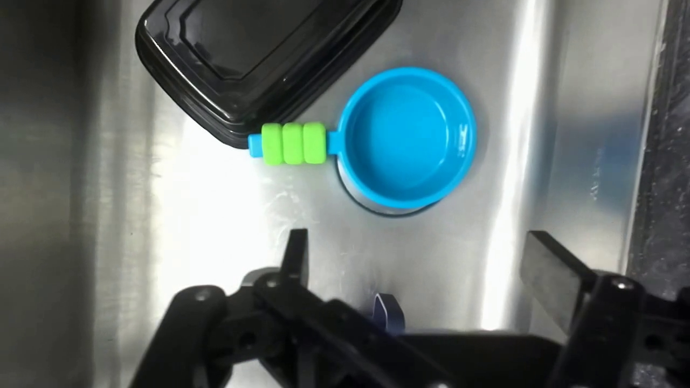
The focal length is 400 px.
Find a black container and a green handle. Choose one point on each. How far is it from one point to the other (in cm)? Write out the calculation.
Black container: pixel (259, 60), depth ~ 30.0 cm
Green handle: pixel (293, 144), depth ~ 32.2 cm
Offset in the image plane ~ 6.5 cm
Depth offset = 32.2 - 30.0 = 2.2 cm
Total distance = sqrt(offset in the image plane**2 + depth offset**2) = sqrt(6.5**2 + 2.2**2) = 6.9 cm
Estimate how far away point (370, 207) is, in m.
0.372
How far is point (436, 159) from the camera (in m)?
0.370
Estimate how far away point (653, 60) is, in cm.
25.8
